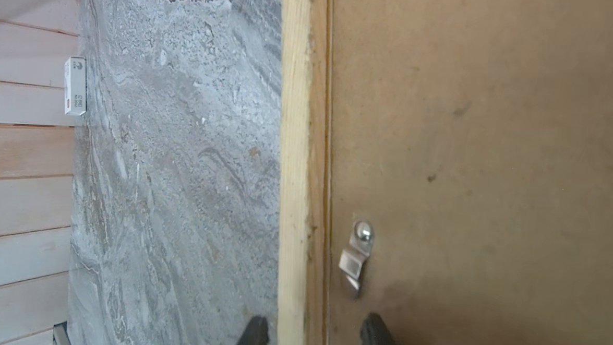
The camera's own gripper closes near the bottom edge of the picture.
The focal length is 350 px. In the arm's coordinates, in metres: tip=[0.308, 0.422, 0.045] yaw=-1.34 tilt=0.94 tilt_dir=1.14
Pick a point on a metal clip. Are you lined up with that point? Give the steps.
Metal clip: pixel (357, 259)
Spot straight below the gripper: (351, 314)
Offset right in the image ≈ 0.003 m
Offset up in the image ≈ 0.016 m
Image right, in the arm's axes = (cos(yaw), sin(yaw)) = (cos(-1.34), sin(-1.34)) = (0.229, -0.973)
Image up, in the arm's axes = (-sin(yaw), cos(yaw)) = (0.973, 0.229)
Move = offset right × image right + offset up × image up = 0.003 × (0.229, -0.973) + 0.016 × (0.973, 0.229) = (0.016, 0.001) m
New position = tip + move = (0.308, 0.422) + (0.016, 0.001) = (0.324, 0.423) m
Length of the move = √(0.016² + 0.001²) = 0.016 m
Lined up (within 0.02 m)? 0.016 < 0.02, so yes
